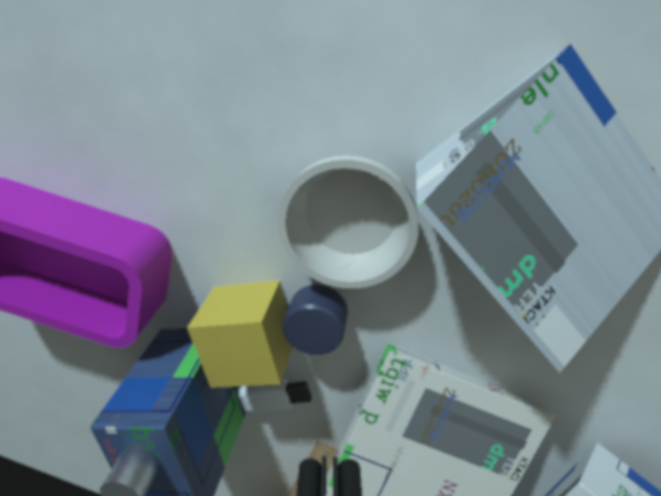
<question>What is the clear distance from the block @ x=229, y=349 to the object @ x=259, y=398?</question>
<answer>26 mm</answer>
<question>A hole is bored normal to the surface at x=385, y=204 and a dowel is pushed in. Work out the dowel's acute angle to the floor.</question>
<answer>90°</answer>
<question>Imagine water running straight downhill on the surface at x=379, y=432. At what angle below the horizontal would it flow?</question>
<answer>18°</answer>
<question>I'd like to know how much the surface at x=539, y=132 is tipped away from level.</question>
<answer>35°</answer>
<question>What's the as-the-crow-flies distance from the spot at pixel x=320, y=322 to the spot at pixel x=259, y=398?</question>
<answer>75 mm</answer>
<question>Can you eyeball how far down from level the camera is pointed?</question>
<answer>61°</answer>
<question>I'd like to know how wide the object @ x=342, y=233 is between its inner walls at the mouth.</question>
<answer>53 mm</answer>
